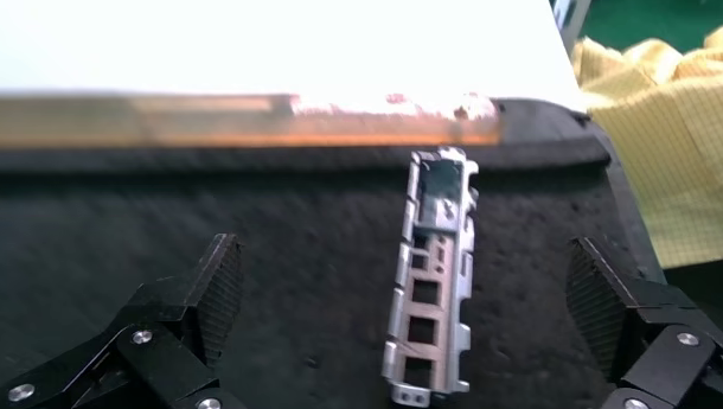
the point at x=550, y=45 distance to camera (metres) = 0.419
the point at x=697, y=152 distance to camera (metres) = 0.357
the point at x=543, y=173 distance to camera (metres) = 0.308
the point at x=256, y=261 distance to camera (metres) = 0.270
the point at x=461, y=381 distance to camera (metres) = 0.215
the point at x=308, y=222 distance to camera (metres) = 0.285
